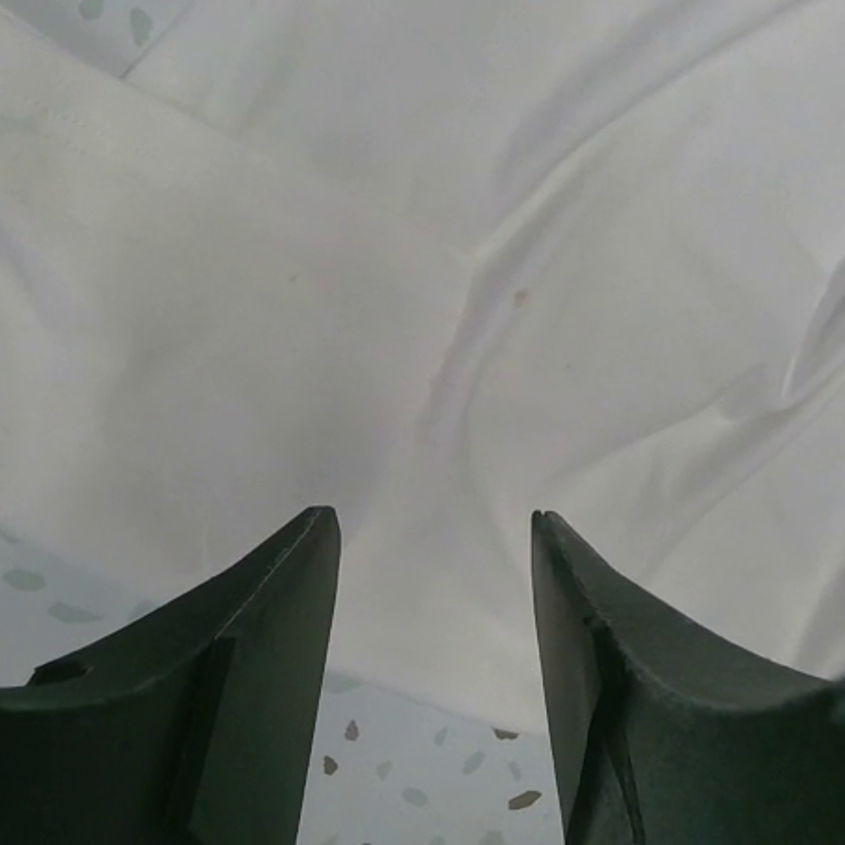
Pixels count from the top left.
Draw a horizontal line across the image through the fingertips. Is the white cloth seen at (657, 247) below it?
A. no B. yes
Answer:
A. no
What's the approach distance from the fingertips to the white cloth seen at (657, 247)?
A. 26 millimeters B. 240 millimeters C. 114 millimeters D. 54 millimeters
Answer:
C. 114 millimeters
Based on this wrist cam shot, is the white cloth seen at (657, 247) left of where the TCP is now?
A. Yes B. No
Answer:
B. No
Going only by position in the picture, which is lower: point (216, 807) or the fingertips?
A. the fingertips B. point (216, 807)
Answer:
B. point (216, 807)
